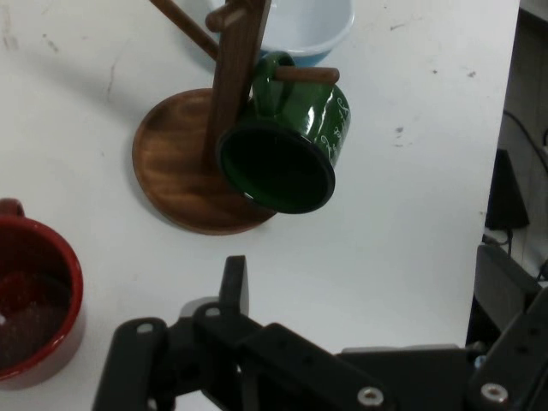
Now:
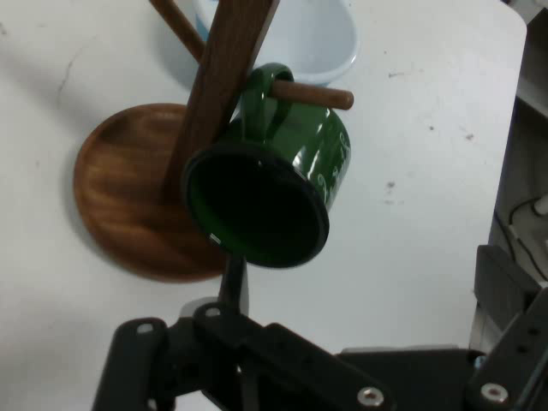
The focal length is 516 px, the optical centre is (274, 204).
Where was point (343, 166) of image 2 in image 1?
[344, 124]
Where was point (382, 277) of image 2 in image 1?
[396, 211]
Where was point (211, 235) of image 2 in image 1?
[245, 193]
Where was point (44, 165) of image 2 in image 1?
[108, 155]
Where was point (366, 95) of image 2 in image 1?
[370, 50]
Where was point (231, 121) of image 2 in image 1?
[249, 100]
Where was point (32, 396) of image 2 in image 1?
hidden
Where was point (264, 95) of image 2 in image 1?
[269, 80]
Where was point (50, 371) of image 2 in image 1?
[140, 310]
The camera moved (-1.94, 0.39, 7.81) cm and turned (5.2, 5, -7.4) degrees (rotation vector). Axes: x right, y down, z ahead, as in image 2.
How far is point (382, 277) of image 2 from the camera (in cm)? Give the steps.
Same point in image 1: (396, 211)
Lens distortion: small
With the camera's turn undone = (396, 211) rotated by (-5.2, -5, 7.4) degrees = (345, 270)
Disparity in x = 345 − 382 = -37 px
Pixels from centre = 345 − 274 = 71 px
Depth = (focal length × move right − pixels from centre × move ahead) ÷ disparity = (516 × (-1.94) − 71 × 7.81) ÷ (-37) = (-1001.04 − 554.51) ÷ (-37) = -1555.55 ÷ (-37) = 42.0 cm
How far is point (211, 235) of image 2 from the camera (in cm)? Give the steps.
Same point in image 1: (245, 193)
Lens distortion: small
With the camera's turn undone = (245, 193) rotated by (-5.2, -5, 7.4) degrees = (198, 233)
Disparity in x = 198 − 211 = -13 px
Pixels from centre = 198 − 274 = -76 px
Depth = (focal length × move right − pixels from centre × move ahead) ÷ disparity = (516 × (-1.94) − (-76) × 7.81) ÷ (-13) = (-1001.04 − (-593.56)) ÷ (-13) = -407.48 ÷ (-13) = 31.3 cm
